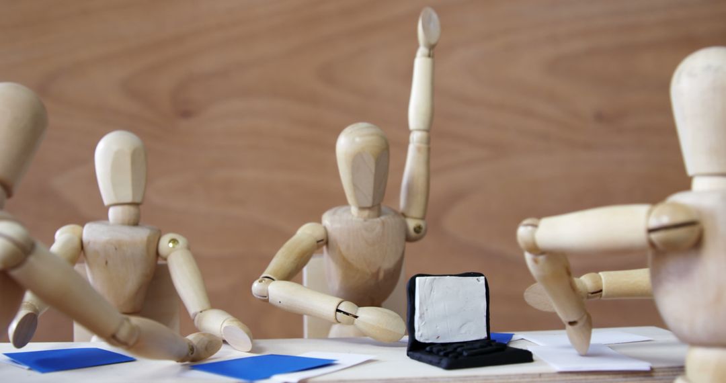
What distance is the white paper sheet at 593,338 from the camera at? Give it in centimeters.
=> 60.9 cm
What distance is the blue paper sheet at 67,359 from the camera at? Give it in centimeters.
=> 55.4 cm
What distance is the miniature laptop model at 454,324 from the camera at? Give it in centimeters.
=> 56.3 cm
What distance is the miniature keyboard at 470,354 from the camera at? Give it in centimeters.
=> 52.6 cm
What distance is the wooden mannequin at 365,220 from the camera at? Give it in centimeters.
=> 65.0 cm
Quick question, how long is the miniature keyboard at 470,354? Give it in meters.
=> 0.062 m
